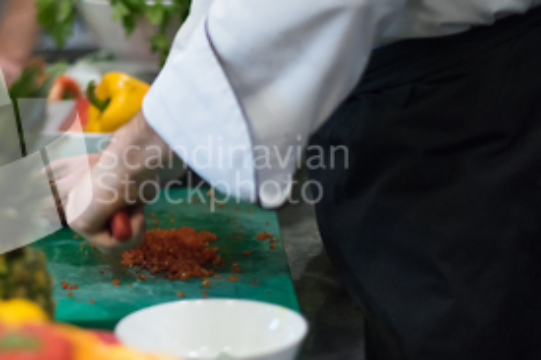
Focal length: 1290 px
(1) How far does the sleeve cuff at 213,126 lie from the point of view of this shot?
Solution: 1.13 m
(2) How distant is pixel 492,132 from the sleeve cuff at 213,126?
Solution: 0.28 m
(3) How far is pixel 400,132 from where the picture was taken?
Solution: 1.22 m
